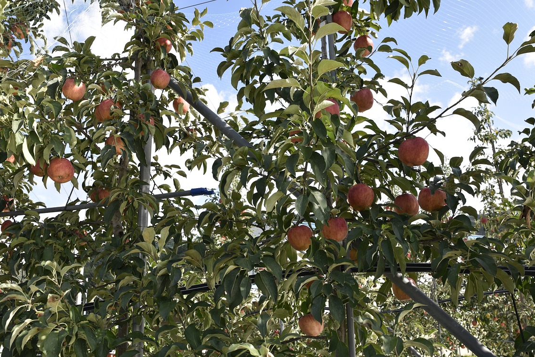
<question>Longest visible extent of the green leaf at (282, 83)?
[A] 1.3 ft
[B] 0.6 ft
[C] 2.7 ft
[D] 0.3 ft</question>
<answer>D</answer>
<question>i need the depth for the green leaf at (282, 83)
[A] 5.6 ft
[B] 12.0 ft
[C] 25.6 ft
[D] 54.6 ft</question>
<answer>A</answer>
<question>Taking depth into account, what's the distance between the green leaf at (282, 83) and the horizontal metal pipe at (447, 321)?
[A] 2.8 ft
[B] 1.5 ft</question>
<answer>A</answer>
